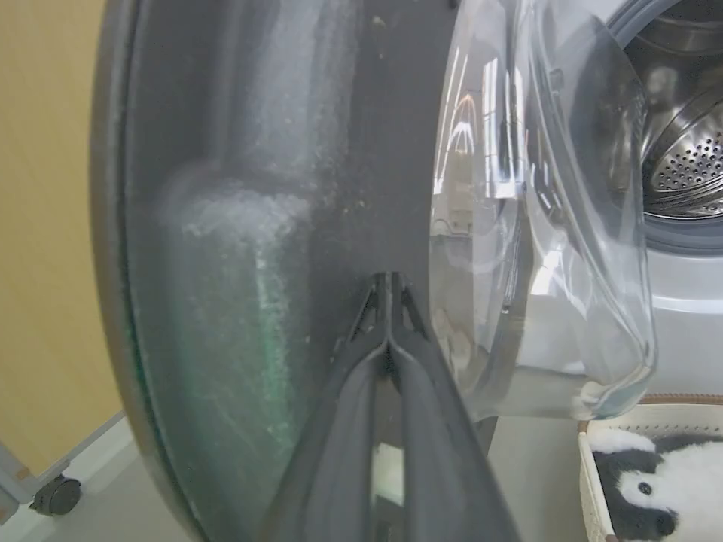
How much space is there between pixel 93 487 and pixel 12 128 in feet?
1.997

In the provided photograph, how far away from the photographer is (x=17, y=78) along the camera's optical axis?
19.95 inches

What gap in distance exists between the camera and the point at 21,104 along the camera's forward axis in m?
0.517

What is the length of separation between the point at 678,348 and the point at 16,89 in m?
0.990

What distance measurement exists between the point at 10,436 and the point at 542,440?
0.820 metres

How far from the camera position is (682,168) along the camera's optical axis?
659mm

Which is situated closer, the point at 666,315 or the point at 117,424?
the point at 666,315

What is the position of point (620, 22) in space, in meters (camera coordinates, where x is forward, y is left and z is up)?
(0.349, -0.274, 0.266)

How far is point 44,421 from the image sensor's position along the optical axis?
2.000ft

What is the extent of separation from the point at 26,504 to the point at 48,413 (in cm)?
16.7

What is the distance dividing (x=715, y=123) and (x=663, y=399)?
0.546 meters

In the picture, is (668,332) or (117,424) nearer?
(668,332)

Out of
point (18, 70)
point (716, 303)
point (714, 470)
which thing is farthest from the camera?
point (18, 70)

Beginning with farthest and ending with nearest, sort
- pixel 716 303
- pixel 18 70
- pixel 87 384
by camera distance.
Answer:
pixel 87 384 → pixel 18 70 → pixel 716 303

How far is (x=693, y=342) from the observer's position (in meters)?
0.462

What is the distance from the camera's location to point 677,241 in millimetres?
431

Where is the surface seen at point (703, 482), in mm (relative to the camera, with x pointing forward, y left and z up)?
(364, -379, -239)

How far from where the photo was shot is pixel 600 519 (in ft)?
1.133

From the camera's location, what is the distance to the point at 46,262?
58.0 cm

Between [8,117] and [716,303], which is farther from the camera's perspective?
[8,117]

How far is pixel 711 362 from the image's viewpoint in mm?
464

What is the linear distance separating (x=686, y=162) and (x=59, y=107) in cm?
109.2

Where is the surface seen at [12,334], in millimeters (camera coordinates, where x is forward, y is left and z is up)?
(557, 503, -92)
